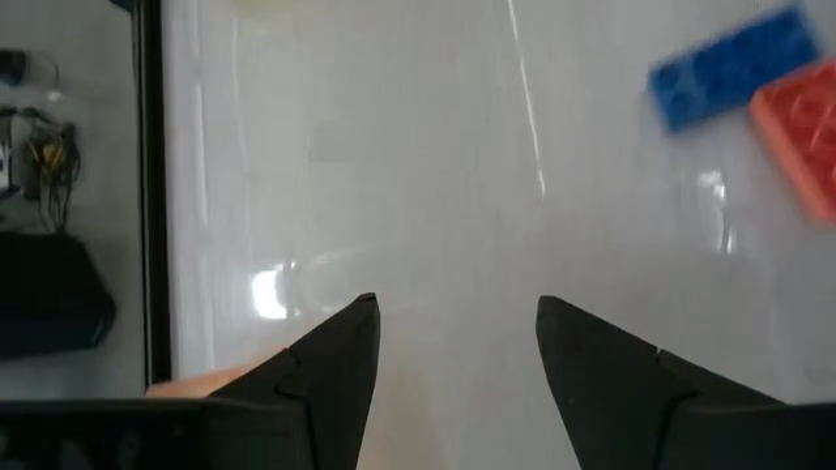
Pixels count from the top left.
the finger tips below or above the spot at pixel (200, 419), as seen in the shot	Above.
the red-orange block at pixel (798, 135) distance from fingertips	0.186 m.
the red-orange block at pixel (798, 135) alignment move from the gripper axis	0.157 m right; 0.035 m up.
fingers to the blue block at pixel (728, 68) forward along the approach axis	0.120 m.
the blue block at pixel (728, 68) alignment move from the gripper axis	0.136 m right; 0.064 m up.
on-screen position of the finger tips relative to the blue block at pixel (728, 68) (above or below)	Below.
